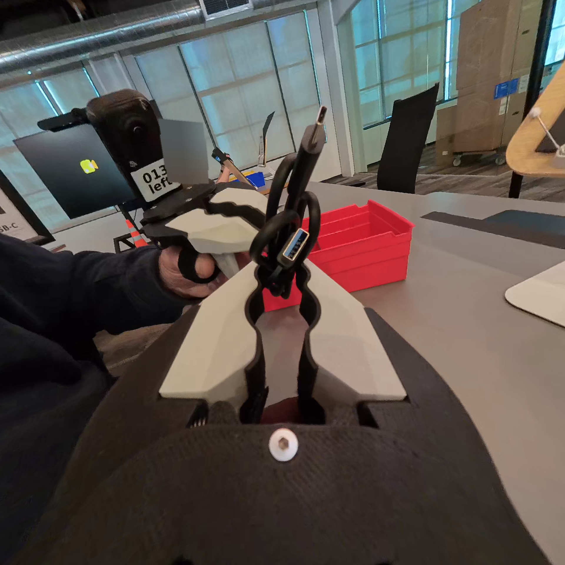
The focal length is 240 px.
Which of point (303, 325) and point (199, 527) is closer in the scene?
point (199, 527)

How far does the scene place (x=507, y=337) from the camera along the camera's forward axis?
278 mm

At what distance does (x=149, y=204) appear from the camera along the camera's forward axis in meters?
0.23

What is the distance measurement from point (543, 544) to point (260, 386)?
0.23 meters

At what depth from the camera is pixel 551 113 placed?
0.885 ft

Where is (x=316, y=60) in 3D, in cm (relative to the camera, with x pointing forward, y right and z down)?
(437.4, 62.2, -410.2)

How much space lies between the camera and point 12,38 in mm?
2820

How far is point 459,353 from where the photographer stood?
0.28 metres

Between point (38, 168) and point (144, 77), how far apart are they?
7.595 ft

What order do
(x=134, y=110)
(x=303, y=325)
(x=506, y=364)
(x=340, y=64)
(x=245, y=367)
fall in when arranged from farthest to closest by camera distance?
1. (x=340, y=64)
2. (x=303, y=325)
3. (x=506, y=364)
4. (x=134, y=110)
5. (x=245, y=367)

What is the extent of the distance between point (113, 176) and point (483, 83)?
4.62 m

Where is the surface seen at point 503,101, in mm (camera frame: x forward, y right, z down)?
(2638, 2464, -2019)

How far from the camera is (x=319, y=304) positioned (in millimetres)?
95

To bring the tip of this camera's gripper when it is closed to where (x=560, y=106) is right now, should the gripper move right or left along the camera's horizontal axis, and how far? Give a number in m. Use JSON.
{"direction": "right", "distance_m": 0.310}

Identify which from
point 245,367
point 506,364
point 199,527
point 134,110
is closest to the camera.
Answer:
point 199,527

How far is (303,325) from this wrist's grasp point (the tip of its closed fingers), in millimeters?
260

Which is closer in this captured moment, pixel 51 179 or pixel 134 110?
pixel 134 110

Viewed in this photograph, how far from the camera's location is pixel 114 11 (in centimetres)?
323.4

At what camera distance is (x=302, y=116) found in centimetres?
472.4

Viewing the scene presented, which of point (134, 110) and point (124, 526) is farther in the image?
point (134, 110)

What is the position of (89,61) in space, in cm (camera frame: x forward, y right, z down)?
(340.9, -278.3, -317.6)

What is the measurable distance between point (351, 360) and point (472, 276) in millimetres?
425

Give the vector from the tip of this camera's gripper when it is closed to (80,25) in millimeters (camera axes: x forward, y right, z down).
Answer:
(2799, -2520, -3186)

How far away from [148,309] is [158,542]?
0.32 meters

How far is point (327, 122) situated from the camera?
483.1cm

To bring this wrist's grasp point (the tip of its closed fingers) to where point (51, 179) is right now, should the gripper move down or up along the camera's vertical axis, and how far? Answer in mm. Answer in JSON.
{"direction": "up", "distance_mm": 1252}

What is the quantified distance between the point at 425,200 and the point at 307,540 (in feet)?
2.86
